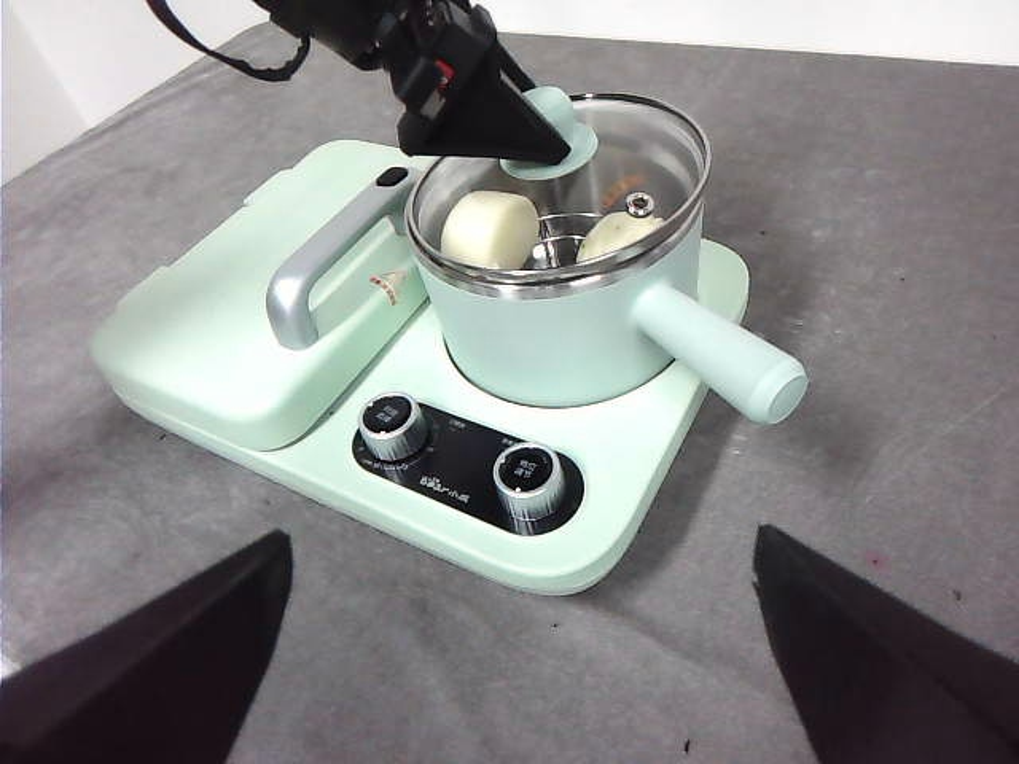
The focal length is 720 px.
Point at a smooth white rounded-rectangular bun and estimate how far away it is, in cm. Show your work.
Position in the image: (489, 231)
Edges: (447, 222), (536, 237)
Apparent span = sqrt((536 - 447)**2 + (237 - 222)**2) = 90 px
Real span ~ 5.3 cm
Depth = focal length * real span / apparent span = 720 * 5.3 / 90 = 42.4 cm
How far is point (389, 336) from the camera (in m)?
0.438
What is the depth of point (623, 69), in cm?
74.9
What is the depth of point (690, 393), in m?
0.379
